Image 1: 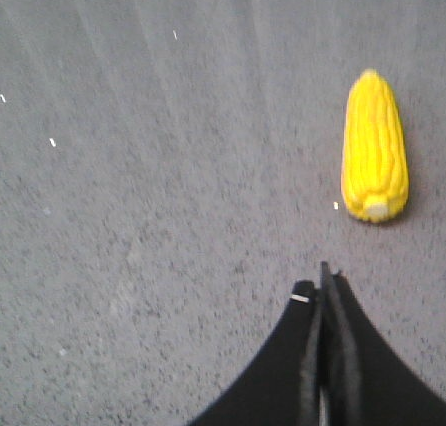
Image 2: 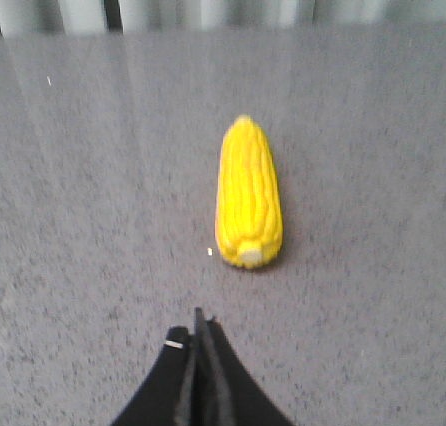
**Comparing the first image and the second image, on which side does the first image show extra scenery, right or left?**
left

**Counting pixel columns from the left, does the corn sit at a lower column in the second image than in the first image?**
yes

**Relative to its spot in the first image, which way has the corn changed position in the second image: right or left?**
left

